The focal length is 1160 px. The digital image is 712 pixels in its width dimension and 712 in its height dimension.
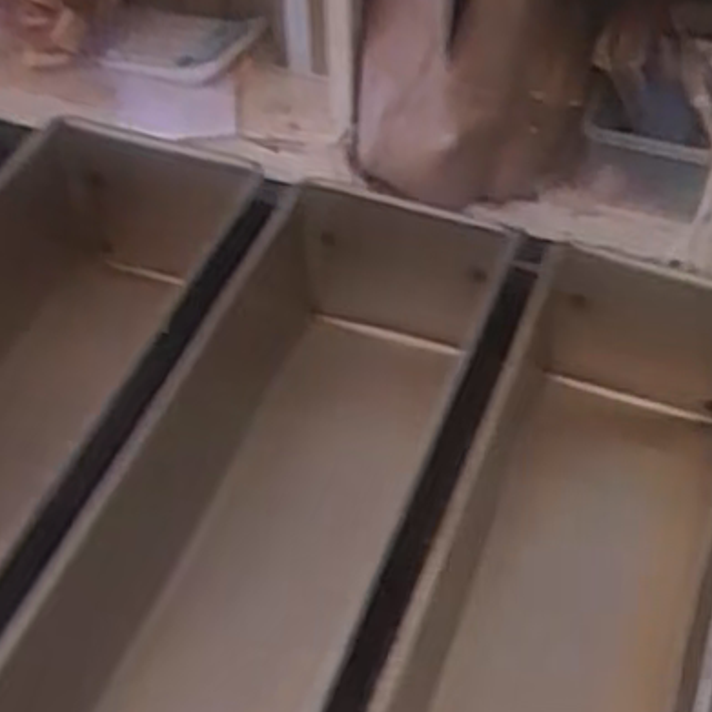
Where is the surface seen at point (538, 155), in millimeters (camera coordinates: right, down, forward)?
(181, -197, 1166)

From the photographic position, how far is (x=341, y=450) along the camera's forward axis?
2.031 feet

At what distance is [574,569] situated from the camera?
0.527 metres

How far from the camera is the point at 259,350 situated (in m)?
0.646

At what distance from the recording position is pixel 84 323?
27.46 inches

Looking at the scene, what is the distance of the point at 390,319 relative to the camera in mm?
641

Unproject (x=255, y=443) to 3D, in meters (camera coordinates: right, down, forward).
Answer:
(-0.052, 0.047, 0.623)

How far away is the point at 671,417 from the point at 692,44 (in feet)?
2.174

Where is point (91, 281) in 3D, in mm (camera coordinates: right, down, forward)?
(-147, -40, 699)

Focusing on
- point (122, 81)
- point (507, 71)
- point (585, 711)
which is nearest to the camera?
point (585, 711)

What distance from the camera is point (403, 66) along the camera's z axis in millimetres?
1146

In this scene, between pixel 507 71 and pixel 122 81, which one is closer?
pixel 507 71

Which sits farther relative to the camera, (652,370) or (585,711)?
(652,370)

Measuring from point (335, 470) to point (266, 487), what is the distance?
3.6cm

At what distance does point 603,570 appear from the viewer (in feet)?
1.727

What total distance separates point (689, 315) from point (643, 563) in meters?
0.128

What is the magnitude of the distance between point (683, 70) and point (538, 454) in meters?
0.744

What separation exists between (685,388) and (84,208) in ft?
1.114

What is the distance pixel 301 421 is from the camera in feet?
2.058

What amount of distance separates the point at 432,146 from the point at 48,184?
0.539 metres

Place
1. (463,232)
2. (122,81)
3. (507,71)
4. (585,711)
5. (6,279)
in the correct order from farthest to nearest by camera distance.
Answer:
(122,81), (507,71), (6,279), (463,232), (585,711)

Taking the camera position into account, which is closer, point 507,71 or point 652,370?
point 652,370

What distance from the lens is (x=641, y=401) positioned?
61.4cm
